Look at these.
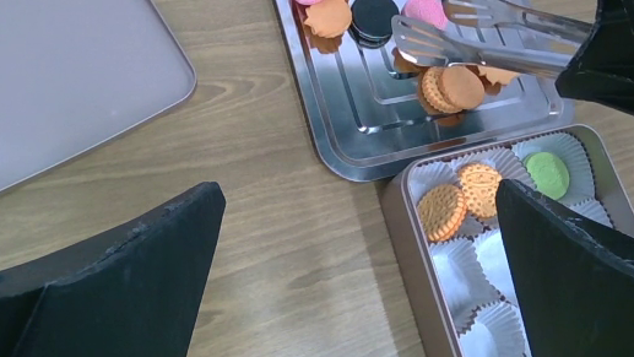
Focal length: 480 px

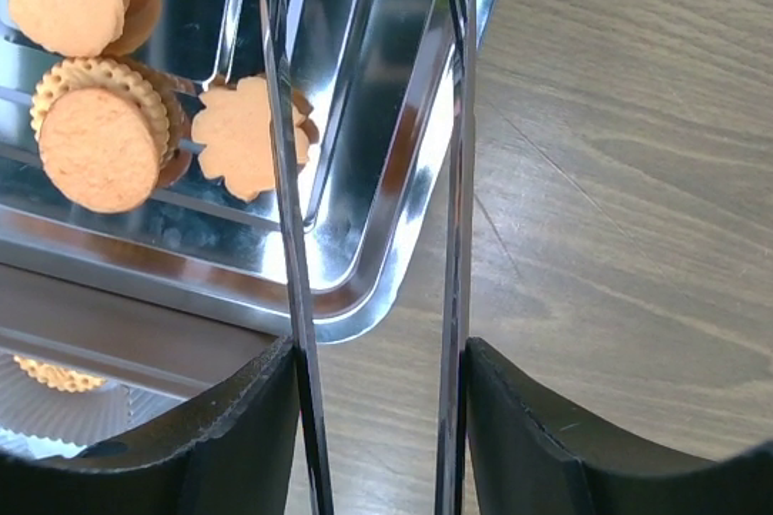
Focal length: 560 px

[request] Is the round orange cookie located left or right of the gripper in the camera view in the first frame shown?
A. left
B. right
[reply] B
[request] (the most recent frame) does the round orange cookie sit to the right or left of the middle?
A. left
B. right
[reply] A
